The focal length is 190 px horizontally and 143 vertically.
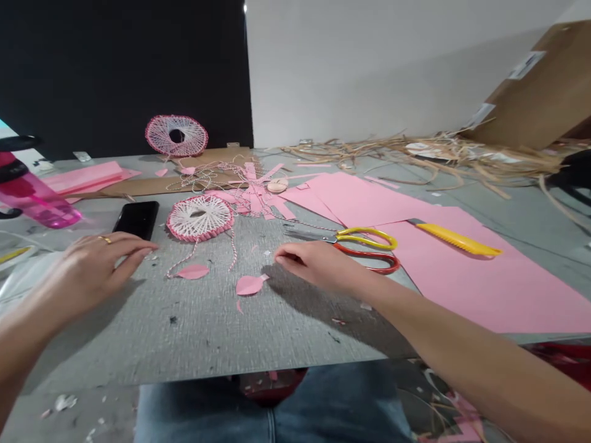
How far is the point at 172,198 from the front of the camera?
46.1 centimetres

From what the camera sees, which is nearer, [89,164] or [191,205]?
[191,205]

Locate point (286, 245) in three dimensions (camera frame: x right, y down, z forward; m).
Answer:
(-0.015, 0.046, 0.281)

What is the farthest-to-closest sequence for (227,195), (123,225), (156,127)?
1. (156,127)
2. (227,195)
3. (123,225)

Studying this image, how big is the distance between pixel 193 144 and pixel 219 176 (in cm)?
24.8

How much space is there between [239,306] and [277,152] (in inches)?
27.17

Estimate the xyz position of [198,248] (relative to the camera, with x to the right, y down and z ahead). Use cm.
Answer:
(-18.2, 6.9, 33.9)

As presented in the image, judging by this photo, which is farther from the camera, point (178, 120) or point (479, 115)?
point (479, 115)

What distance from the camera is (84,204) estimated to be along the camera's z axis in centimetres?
41.0

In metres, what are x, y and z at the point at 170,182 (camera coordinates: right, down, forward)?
(-0.365, -0.151, 0.511)

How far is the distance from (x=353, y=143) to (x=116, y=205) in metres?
0.866

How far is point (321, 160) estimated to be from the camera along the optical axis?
0.698 m

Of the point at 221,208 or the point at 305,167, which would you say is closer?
the point at 221,208

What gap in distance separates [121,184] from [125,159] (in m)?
0.242

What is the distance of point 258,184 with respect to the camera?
534 mm

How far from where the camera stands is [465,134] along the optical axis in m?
0.916

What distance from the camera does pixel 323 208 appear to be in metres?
0.473

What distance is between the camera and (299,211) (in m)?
0.457

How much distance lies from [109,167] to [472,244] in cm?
101.3

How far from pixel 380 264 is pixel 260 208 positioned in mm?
274

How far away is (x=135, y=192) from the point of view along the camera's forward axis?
1.495 feet

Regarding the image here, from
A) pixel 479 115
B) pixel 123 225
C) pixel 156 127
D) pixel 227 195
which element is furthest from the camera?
pixel 479 115

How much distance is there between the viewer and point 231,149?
737 mm
